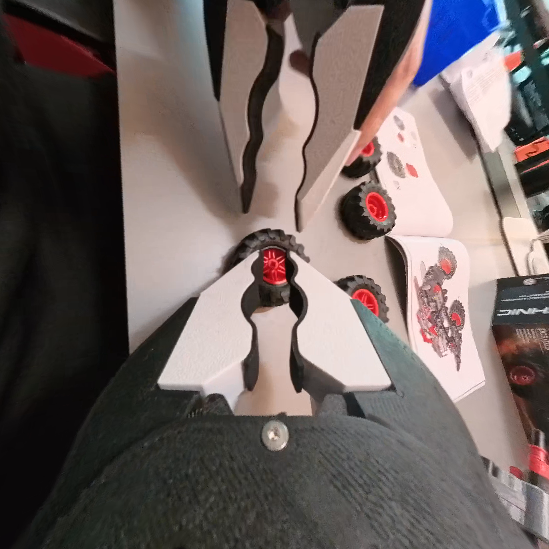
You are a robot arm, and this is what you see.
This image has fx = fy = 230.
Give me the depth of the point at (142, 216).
149 mm
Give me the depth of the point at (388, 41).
92 mm
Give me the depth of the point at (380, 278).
241 mm
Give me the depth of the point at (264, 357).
166 mm
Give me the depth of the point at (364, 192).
219 mm
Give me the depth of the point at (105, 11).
204 mm
